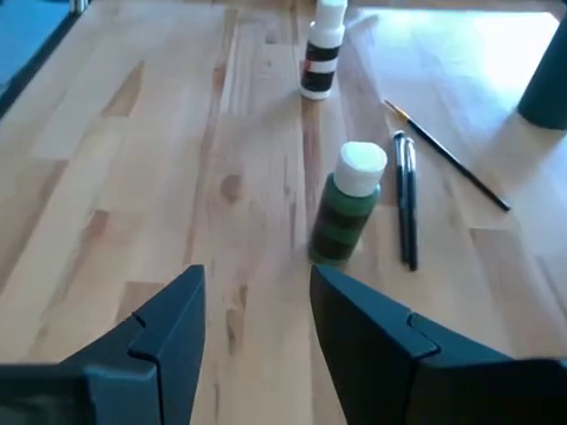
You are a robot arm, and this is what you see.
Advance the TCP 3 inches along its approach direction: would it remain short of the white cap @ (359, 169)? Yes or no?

yes

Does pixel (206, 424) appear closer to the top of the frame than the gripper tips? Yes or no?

No.

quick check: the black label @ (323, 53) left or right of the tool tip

Should be right.

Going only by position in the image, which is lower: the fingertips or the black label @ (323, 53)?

In the image, the fingertips appear lower than the black label @ (323, 53).

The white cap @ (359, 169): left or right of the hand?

Pretty sure it's right.

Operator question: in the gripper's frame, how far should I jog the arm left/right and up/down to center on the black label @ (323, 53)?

It's 3.3 inches to the right and 2.8 inches up in the gripper's frame.

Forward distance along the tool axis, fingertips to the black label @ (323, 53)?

Estimated 12.4 inches.

